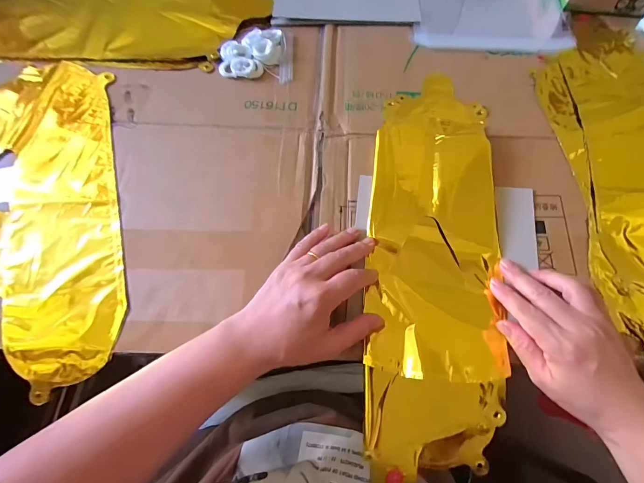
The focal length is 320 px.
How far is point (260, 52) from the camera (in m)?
0.397
